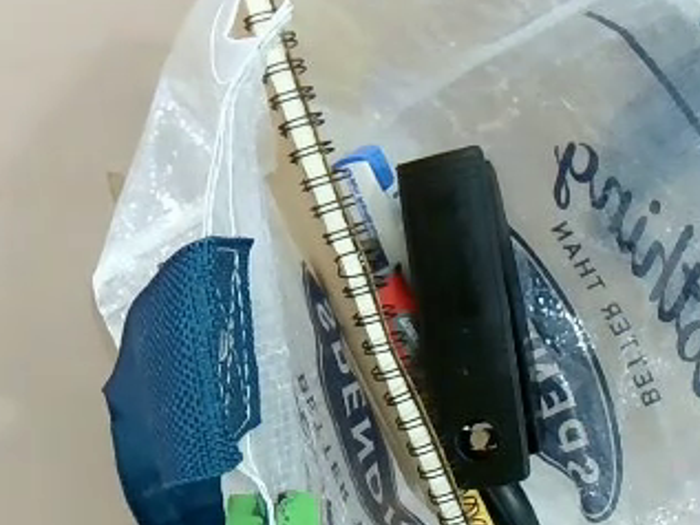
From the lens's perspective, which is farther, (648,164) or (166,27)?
(166,27)

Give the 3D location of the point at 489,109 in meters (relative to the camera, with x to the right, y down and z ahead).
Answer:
(0.052, -0.058, 0.295)

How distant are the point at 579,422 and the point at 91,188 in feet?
0.767

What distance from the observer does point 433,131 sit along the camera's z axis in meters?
0.309

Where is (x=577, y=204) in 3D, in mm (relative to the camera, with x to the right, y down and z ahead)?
(88, -23, 301)

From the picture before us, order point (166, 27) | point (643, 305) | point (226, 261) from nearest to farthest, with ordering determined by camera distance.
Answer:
point (226, 261) < point (643, 305) < point (166, 27)

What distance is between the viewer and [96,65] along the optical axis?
0.349 meters

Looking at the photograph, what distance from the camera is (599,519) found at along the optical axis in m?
0.322

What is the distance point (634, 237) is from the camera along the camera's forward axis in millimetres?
294

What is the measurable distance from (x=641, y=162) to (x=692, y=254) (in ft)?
0.133

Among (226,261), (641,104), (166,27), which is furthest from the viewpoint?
(166,27)

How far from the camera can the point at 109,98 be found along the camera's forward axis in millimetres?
349

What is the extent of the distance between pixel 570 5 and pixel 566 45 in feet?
0.061

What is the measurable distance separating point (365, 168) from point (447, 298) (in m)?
0.058

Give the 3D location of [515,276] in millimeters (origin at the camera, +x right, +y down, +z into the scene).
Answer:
(61, 5, 289)

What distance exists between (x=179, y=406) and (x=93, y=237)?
0.213 m

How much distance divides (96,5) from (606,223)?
0.248 meters

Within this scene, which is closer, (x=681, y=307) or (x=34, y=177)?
(x=681, y=307)

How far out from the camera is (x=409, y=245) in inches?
11.67

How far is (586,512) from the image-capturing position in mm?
323

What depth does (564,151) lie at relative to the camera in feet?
0.957

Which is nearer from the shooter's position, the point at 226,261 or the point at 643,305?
the point at 226,261

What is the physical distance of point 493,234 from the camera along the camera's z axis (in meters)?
0.285
